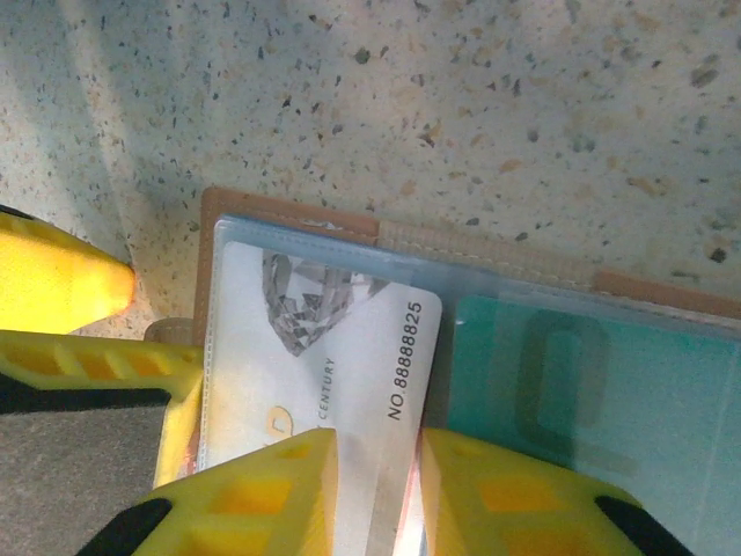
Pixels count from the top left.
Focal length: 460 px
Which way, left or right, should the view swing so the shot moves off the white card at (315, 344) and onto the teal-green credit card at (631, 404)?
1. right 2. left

1

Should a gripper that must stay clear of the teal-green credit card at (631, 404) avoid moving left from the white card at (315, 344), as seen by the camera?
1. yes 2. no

2

